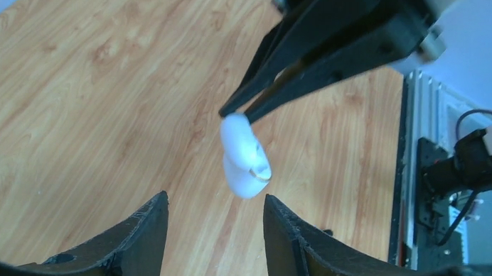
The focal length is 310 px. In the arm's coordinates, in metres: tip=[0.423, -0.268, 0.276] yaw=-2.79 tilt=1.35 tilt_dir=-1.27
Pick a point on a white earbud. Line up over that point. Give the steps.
White earbud: pixel (247, 167)
Going straight down, the gripper lands at: (159, 268)
Error right in the image ≈ 0.032 m
Error up in the image ≈ 0.039 m
Image right, in the arm's axes = (cos(yaw), sin(yaw)) = (cos(-2.79), sin(-2.79)) = (-0.939, -0.344)
Image up, in the arm's axes = (-sin(yaw), cos(yaw)) = (0.344, -0.939)
Move = error right * image right + error up * image up = 0.032 * (-0.939, -0.344) + 0.039 * (0.344, -0.939) = (-0.017, -0.048) m
Target = tip + move = (0.423, -0.268) + (-0.017, -0.048) = (0.406, -0.316) m
Distance to move = sqrt((-0.017)^2 + (-0.048)^2) = 0.051 m
Lined up before moving (within 0.02 m)? 0.051 >= 0.02, so no
